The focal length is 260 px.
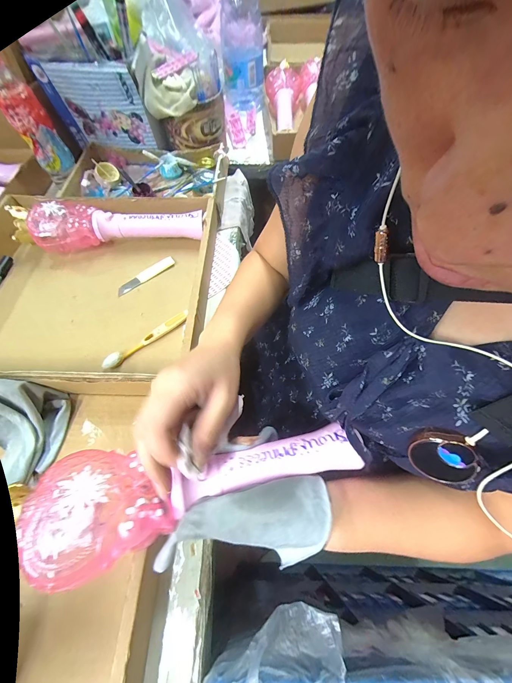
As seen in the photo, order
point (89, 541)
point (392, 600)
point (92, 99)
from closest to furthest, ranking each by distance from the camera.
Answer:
point (89, 541) < point (392, 600) < point (92, 99)

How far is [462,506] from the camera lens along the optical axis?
0.781ft

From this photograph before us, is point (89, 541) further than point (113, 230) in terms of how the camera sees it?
No

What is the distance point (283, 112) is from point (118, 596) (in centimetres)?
93.1

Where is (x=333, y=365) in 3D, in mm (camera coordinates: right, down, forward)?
(75, 23, 255)

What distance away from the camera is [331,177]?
0.617 ft

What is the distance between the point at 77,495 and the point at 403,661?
1.056 feet

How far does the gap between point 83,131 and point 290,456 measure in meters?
0.72

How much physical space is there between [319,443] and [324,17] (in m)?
1.57

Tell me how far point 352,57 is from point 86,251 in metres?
0.47

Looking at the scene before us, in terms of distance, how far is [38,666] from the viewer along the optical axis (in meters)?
0.24

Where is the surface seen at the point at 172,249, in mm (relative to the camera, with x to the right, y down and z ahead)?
(-152, -166, 474)

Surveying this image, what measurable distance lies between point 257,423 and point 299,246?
0.871 ft

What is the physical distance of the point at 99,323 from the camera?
1.312 ft

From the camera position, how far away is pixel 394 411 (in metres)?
0.23

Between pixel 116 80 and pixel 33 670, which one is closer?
pixel 33 670

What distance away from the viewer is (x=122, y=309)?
411 mm

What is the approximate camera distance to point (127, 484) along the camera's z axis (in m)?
0.21

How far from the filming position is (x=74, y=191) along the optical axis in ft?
1.65

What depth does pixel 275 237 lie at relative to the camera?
32.2cm

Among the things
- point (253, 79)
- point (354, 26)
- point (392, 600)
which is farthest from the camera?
point (253, 79)

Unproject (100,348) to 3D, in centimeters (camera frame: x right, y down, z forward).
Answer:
(-22.8, 1.0, 38.1)

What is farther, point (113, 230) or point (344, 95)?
point (113, 230)
